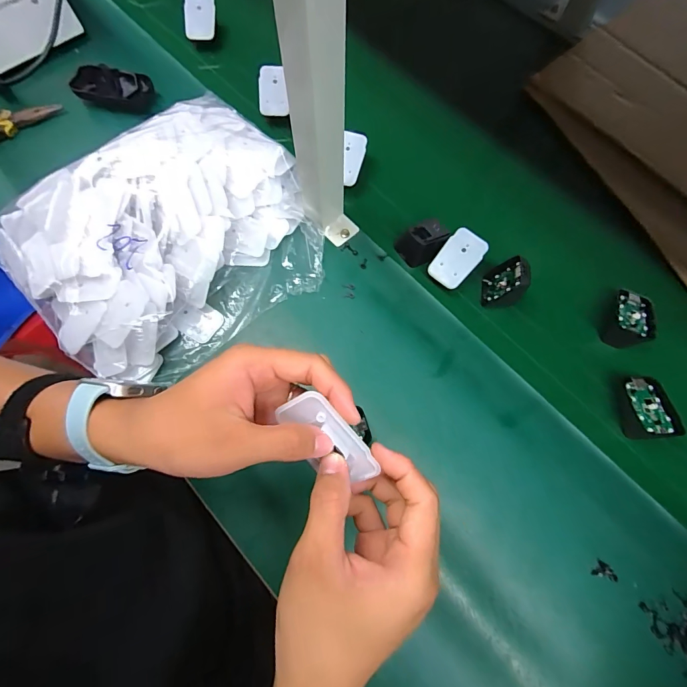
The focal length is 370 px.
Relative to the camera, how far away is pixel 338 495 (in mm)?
211

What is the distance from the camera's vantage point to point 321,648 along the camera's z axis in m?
0.182

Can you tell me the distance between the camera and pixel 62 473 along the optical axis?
272 mm

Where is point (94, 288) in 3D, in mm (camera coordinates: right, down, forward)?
(-276, -61, 415)

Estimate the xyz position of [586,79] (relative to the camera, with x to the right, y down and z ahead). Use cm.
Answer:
(36.3, -39.5, 56.0)

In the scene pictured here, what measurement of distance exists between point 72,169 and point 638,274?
713 millimetres

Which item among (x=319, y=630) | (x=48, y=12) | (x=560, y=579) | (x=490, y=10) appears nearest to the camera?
(x=319, y=630)

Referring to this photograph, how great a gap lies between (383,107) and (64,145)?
0.485 m

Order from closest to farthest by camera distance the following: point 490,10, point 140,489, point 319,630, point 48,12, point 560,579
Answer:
point 319,630 → point 140,489 → point 560,579 → point 48,12 → point 490,10

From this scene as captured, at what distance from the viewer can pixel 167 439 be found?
0.206m

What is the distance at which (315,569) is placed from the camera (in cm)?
19.3

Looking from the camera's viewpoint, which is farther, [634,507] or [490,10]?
[490,10]

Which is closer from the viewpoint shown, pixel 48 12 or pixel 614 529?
pixel 614 529

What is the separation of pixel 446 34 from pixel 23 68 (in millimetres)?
706

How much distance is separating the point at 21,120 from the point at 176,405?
60.0 centimetres

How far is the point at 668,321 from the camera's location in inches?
18.21

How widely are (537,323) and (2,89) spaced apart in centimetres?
83.3

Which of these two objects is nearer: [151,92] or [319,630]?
[319,630]

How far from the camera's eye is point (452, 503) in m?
0.385

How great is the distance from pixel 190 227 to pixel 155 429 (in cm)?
28.8

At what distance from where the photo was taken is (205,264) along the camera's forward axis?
41.5 centimetres

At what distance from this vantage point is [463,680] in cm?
35.0

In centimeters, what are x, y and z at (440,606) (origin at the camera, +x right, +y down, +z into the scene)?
(9.4, 25.6, 36.3)
